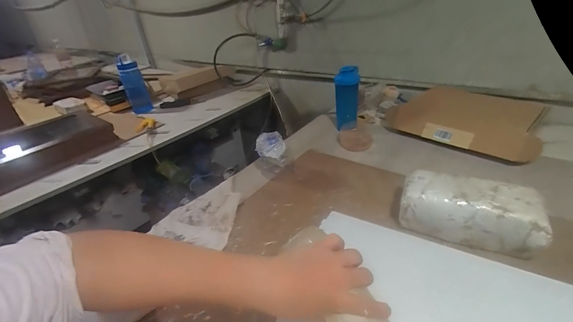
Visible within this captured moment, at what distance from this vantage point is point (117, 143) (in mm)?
1350

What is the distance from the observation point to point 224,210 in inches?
28.88

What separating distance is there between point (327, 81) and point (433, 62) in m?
0.550

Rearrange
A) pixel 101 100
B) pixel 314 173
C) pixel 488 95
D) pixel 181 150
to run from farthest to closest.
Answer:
pixel 101 100
pixel 181 150
pixel 488 95
pixel 314 173

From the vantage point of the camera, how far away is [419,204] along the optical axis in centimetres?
57.8

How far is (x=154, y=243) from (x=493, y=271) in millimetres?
517

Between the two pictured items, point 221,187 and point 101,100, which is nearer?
point 221,187

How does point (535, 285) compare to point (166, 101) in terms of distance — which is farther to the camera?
point (166, 101)

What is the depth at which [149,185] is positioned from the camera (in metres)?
1.617

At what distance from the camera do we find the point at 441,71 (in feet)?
4.310

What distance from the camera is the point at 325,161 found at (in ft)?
2.936

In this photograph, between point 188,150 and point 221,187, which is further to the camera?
point 188,150

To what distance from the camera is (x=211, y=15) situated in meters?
1.782

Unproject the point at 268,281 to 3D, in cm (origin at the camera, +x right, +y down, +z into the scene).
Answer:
(-1.9, 12.2, 29.1)

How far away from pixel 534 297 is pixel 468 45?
1.139 meters

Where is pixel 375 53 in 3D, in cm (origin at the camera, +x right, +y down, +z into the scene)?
(40.2, -48.4, 128.9)

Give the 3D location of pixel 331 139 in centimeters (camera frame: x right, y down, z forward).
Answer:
(16.2, -7.5, 101.9)

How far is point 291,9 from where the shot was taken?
4.319 feet

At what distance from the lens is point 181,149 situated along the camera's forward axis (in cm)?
149.8

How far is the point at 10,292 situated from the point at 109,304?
0.246 ft

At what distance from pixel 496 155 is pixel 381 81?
1.904 ft

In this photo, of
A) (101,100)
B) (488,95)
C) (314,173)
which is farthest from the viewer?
(101,100)

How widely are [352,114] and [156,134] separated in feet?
3.119
